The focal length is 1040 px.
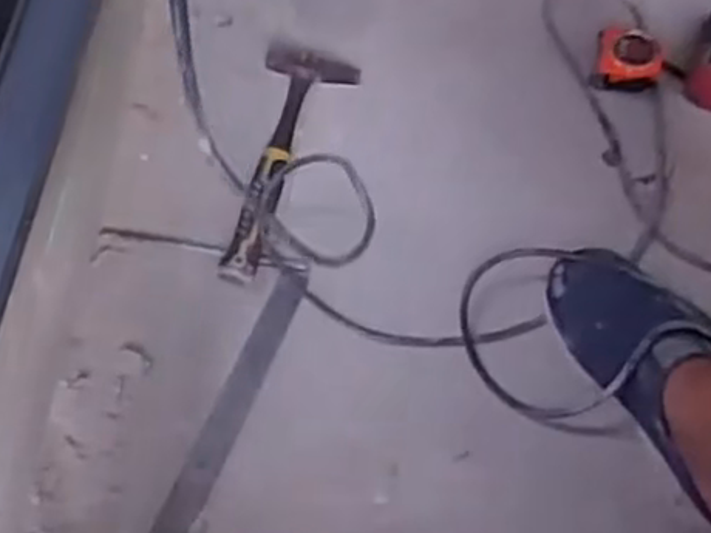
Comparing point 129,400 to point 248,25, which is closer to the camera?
point 129,400

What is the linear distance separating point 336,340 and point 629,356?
0.793 ft

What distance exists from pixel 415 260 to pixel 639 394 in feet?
0.74

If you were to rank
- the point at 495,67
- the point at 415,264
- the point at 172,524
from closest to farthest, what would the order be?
1. the point at 172,524
2. the point at 415,264
3. the point at 495,67

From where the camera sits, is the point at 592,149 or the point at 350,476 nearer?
the point at 350,476

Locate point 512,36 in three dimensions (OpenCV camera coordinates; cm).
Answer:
(15.7, -23.2, 104.1)

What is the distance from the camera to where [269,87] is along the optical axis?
1003mm

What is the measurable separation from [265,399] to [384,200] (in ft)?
0.72

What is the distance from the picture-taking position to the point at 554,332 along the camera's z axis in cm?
90.7

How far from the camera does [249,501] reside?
838mm

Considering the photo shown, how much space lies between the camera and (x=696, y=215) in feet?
3.19

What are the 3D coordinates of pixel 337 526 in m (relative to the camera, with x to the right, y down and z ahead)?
(-0.015, 0.208, 0.837)

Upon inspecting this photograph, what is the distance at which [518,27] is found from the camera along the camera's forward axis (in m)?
1.05

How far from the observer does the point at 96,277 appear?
2.973ft

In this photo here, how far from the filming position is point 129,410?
2.836 ft

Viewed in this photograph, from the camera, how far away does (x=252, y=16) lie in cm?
101.5

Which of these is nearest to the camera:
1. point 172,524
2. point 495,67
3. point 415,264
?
point 172,524

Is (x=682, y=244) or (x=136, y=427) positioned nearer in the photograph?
(x=136, y=427)

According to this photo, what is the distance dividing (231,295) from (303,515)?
0.20 metres

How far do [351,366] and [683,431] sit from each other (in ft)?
0.89

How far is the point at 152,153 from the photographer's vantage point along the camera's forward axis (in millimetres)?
941

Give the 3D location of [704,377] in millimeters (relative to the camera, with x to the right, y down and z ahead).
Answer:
(261, 83, 792)

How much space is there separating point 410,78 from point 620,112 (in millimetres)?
206
